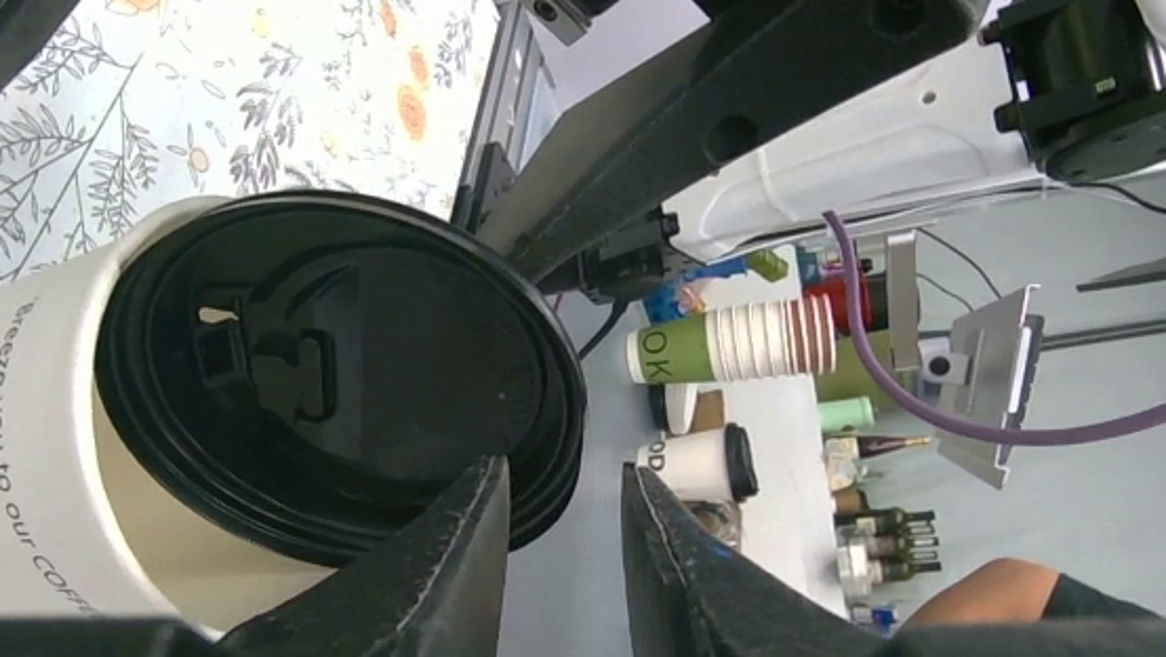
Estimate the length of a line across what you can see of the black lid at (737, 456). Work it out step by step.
True span: about 8.2 cm
Endpoints: (731, 424), (746, 498)
Apparent span = sqrt((746 - 731)^2 + (498 - 424)^2) = 76 px
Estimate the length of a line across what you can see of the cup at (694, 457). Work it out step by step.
True span: about 7.2 cm
Endpoints: (690, 435), (702, 499)
Apparent span = sqrt((702 - 690)^2 + (499 - 435)^2) = 65 px
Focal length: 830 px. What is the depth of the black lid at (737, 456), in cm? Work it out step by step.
Depth = focal length * true span / apparent span = 830 * 8.2 / 76 = 89.6 cm
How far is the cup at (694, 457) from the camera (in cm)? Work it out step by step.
Depth = focal length * true span / apparent span = 830 * 7.2 / 65 = 91.9 cm
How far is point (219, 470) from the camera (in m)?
0.163
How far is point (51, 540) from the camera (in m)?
0.134
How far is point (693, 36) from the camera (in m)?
0.153
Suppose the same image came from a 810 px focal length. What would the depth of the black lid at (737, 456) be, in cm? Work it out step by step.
Depth = focal length * true span / apparent span = 810 * 8.2 / 76 = 87.4 cm
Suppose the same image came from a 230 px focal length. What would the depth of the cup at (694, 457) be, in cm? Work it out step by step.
Depth = focal length * true span / apparent span = 230 * 7.2 / 65 = 25.5 cm
